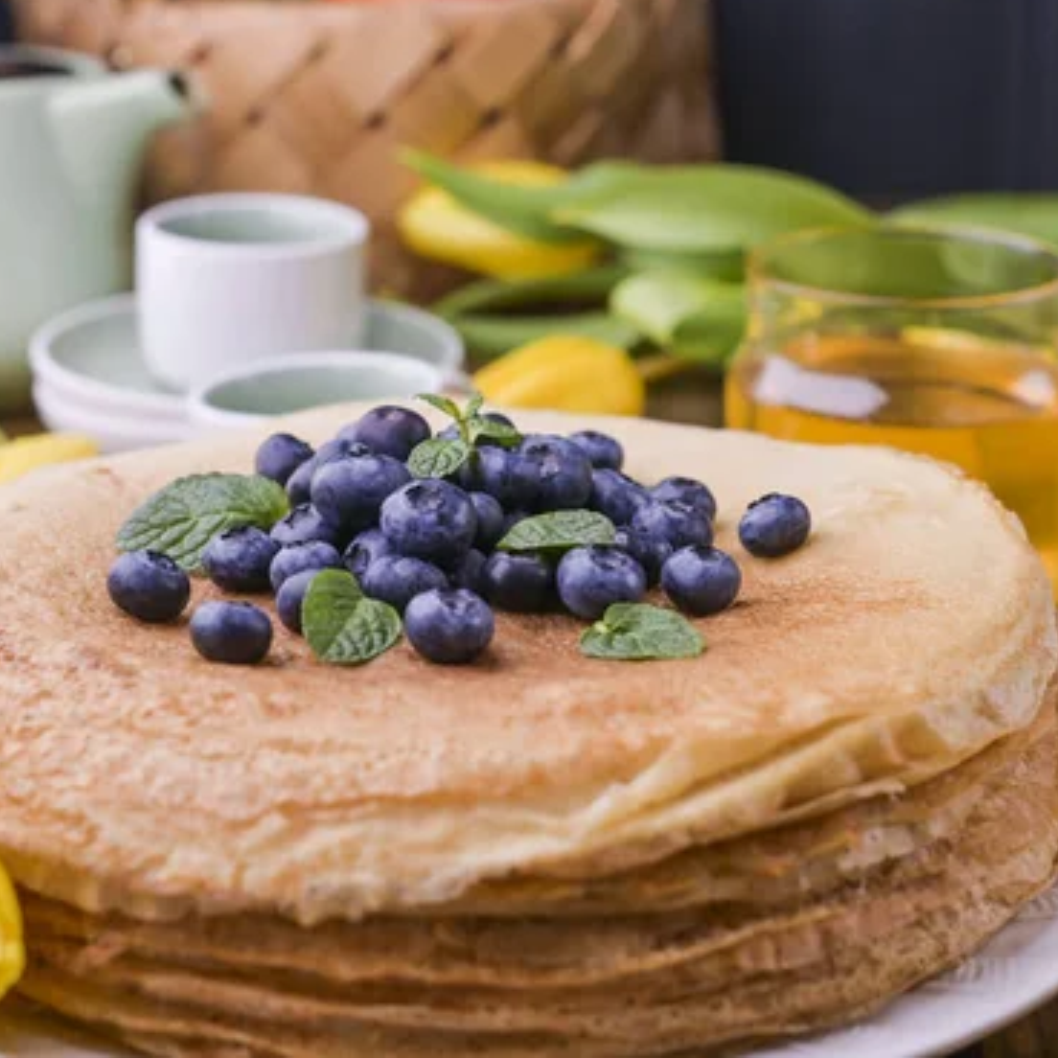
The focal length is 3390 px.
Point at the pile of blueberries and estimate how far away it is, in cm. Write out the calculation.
Position in the image: (452, 539)
Edge pixels: (113, 567), (809, 521)
Apparent span = √((809 − 113)² + (567 − 521)²) = 698 px
Actual span ≈ 13.4 cm
Distance from the camera = focal length × actual span ÷ apparent span = 3390 × 13.4 ÷ 698 = 65.1 cm
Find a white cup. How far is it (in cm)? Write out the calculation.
Position in the image: (245, 280)
Edge pixels: (136, 303), (363, 257)
Apparent span = √((363 − 136)² + (303 − 257)²) = 232 px
Actual span ≈ 6.3 cm
Distance from the camera = focal length × actual span ÷ apparent span = 3390 × 6.3 ÷ 232 = 92.1 cm
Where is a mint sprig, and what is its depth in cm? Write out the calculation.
Position in the image: (202, 513)
Edge pixels: (119, 539), (283, 490)
Apparent span = √((283 − 119)² + (539 − 490)²) = 171 px
Actual span ≈ 3.4 cm
Distance from the camera = focal length × actual span ÷ apparent span = 3390 × 3.4 ÷ 171 = 67.4 cm
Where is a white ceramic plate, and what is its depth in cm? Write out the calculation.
Position in the image: (133, 392)
Edge pixels: (30, 363), (461, 340)
Apparent span = √((461 − 30)² + (363 − 340)²) = 432 px
Actual span ≈ 12.1 cm
Distance from the camera = focal length × actual span ÷ apparent span = 3390 × 12.1 ÷ 432 = 95.0 cm
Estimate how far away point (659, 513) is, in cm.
66.8
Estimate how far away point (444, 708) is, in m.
0.599
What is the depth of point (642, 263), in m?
1.017
